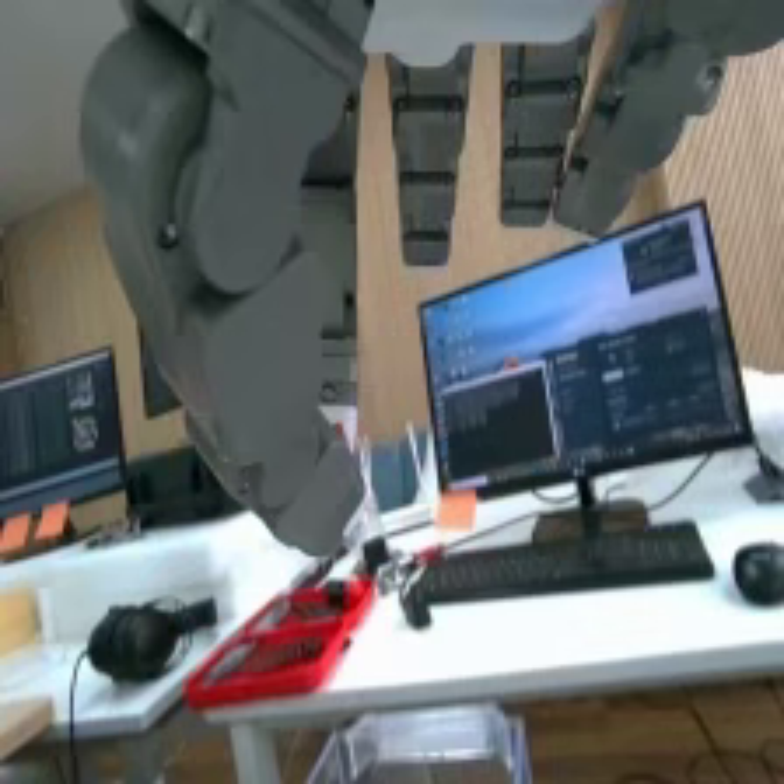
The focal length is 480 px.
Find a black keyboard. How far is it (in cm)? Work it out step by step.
Location: (666, 554)
Endpoints: (424, 575), (706, 550)
Span in pixels = √((706 − 424)² + (575 − 550)²) = 283 px
True span ≈ 43.5 cm
Distance = focal length × true span / span in pixels = 480 × 43.5 / 283 = 73.8 cm
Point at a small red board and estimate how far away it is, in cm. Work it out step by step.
Location: (299, 642)
Endpoints: (225, 706), (362, 582)
Span in pixels = √((362 − 225)² + (706 − 582)²) = 185 px
True span ≈ 26.7 cm
Distance = focal length × true span / span in pixels = 480 × 26.7 / 185 = 69.3 cm
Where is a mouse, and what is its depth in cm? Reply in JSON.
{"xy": [757, 568], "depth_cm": 54.6}
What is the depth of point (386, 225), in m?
2.841
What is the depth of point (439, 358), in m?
1.020
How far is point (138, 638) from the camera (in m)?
0.756
